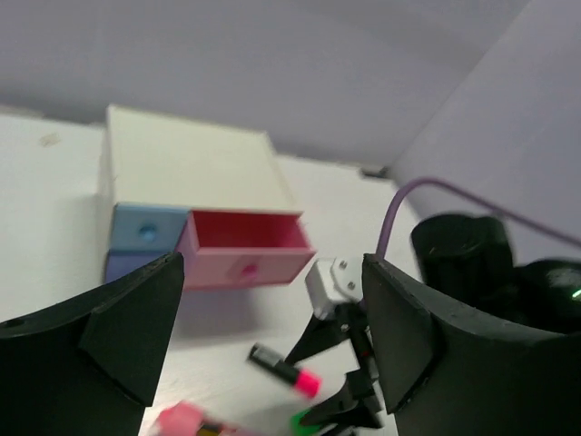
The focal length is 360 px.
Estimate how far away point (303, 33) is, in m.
0.677
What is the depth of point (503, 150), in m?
0.814
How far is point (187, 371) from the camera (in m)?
0.433
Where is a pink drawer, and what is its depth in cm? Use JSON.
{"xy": [231, 250], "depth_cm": 38.7}
